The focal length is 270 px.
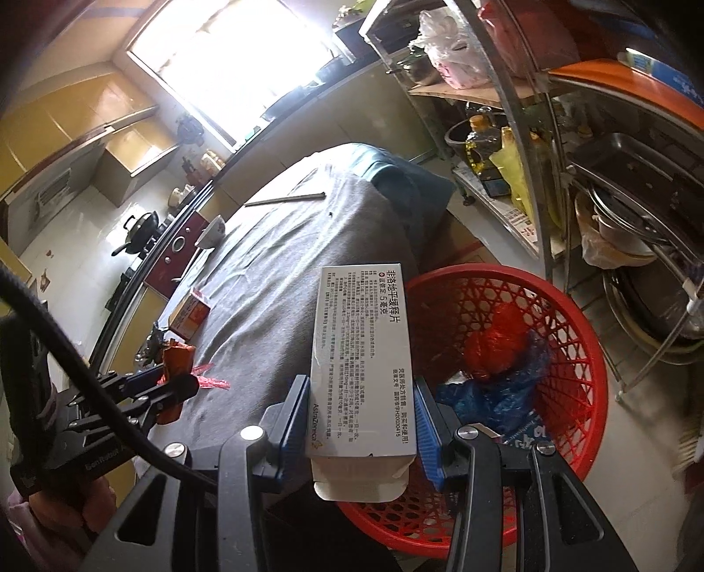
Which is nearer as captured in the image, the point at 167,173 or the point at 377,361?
the point at 377,361

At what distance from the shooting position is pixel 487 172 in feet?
2.161

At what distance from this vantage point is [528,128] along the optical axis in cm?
30.2

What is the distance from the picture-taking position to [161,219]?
156.2cm

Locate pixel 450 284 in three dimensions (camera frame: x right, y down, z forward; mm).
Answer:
(89, -25, 244)

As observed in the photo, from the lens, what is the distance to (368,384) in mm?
110

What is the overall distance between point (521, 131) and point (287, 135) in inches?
55.75

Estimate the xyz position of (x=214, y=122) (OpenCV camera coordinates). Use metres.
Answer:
(-1.167, -1.554, 1.604)

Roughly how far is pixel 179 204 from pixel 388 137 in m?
1.571

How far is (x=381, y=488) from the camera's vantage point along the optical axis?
0.095 meters

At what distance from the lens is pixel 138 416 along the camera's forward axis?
118 millimetres

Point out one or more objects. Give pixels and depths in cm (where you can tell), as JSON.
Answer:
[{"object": "red mesh basket", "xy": [568, 352]}, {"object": "long white medicine box", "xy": [361, 348], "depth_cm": 12.0}]

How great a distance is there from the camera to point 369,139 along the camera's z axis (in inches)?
53.08

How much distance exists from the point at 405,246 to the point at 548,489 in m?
0.252

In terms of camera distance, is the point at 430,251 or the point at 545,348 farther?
the point at 430,251

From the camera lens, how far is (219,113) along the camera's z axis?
156.8cm

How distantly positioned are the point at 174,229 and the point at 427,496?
1.409 metres

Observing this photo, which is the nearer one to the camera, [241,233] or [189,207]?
[241,233]
